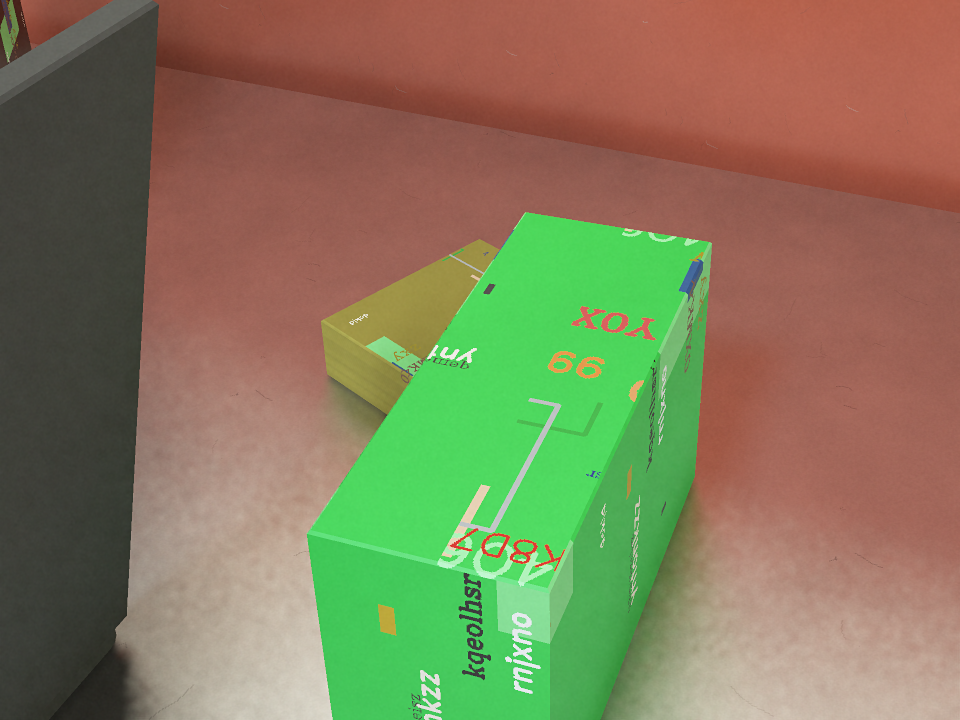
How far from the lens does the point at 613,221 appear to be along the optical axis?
26.27 inches

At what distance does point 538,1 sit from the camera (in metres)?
0.714

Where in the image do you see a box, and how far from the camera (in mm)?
(520,486), 368 mm

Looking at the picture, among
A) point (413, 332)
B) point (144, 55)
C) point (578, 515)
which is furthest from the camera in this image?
point (413, 332)

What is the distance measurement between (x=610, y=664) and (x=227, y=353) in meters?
0.235

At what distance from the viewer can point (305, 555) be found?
49.4 centimetres

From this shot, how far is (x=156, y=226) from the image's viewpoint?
2.221 feet

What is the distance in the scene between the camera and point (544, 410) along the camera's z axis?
393mm

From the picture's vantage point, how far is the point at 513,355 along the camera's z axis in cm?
41.4

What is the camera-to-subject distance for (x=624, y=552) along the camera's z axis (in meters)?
0.418

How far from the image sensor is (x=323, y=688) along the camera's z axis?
0.446 m

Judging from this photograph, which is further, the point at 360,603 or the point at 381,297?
the point at 381,297

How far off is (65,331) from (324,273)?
300mm

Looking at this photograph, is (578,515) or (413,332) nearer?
(578,515)

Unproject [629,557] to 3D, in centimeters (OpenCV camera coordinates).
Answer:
(4.4, 5.9, 42.7)

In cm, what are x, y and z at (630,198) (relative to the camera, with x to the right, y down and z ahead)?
(7.2, -7.7, 68.4)

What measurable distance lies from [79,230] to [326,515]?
3.66 inches

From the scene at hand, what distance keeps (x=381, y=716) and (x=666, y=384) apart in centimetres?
12.9
